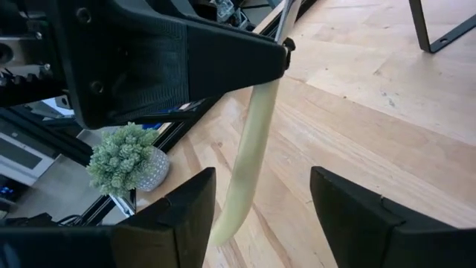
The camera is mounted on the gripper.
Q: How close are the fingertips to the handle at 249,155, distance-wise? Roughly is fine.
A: 1 cm
